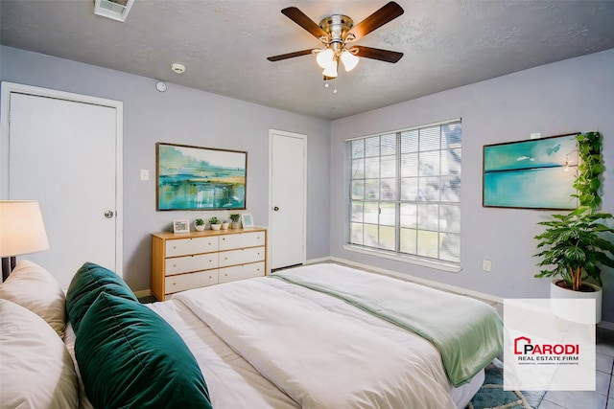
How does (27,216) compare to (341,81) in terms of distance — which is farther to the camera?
(341,81)

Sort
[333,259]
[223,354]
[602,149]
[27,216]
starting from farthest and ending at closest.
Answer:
[333,259] → [602,149] → [27,216] → [223,354]

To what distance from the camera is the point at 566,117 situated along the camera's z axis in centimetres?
293

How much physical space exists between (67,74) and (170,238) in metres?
1.96

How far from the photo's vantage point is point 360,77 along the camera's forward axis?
3336 millimetres

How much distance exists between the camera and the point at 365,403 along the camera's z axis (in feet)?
3.24

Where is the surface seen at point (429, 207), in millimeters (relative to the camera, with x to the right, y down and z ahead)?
(1715, 40, 4145)

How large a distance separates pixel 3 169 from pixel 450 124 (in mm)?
4895

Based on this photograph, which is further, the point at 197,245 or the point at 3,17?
the point at 197,245

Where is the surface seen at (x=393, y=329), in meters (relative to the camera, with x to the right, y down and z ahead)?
(0.44, 0.63, 1.49)

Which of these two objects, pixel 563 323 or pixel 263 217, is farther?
pixel 263 217

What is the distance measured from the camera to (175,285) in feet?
10.9

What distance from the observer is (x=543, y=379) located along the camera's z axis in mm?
2020

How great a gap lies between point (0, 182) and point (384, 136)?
15.0 ft

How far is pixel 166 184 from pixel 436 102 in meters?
3.65

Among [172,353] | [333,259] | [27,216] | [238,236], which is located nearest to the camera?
[172,353]

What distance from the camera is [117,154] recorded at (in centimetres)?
332

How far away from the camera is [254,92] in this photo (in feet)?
12.8

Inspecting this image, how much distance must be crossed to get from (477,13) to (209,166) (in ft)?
10.7

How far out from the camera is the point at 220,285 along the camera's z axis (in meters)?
2.08

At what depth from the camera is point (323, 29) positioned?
7.68ft

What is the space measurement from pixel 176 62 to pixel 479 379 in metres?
3.69

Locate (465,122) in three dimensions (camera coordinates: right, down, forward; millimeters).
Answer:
(1968, -1023, 3664)
